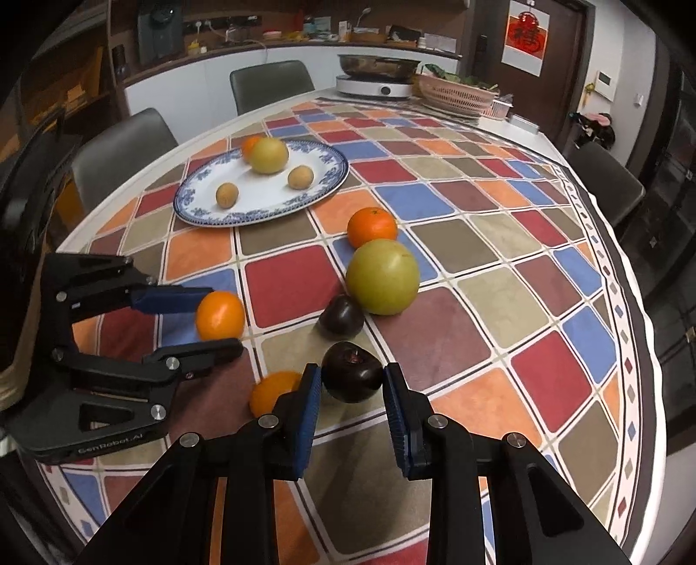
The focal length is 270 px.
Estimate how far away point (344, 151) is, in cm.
35.2
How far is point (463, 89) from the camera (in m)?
0.481
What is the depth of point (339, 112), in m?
0.511
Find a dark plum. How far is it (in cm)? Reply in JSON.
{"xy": [352, 371], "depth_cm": 11.5}
